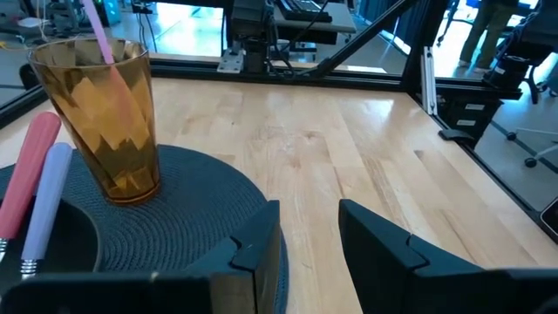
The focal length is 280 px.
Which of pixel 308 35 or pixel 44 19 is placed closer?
pixel 308 35

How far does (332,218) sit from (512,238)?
0.206 meters

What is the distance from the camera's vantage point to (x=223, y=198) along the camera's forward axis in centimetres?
33.0

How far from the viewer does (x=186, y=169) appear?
0.365 metres

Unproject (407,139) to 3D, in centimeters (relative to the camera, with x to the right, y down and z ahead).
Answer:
(21.6, -3.6, 48.3)

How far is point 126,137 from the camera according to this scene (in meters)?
0.266

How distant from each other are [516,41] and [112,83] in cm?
79.4

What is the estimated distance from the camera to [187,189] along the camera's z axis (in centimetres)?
33.6

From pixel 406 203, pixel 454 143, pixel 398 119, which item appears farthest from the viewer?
pixel 398 119

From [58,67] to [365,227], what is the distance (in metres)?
0.250

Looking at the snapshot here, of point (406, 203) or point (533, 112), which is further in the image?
point (533, 112)

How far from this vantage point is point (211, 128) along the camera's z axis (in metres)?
0.460

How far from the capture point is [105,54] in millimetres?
241

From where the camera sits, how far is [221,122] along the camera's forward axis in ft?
1.570

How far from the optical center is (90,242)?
0.196 m

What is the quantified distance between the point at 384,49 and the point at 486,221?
13.005ft

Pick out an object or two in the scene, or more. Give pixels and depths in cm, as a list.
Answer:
- red-handled utensil [25, 178]: 20.5 cm

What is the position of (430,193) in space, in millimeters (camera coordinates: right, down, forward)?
(198, 44, 373)
